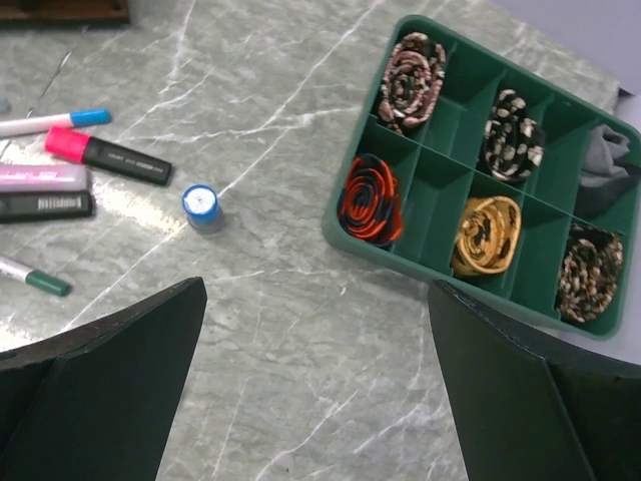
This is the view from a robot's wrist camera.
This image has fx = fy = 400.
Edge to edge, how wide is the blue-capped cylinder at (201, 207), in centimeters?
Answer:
2.7 cm
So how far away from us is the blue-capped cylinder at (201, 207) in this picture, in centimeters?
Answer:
31.7 cm
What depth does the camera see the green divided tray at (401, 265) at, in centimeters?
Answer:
34.9 cm
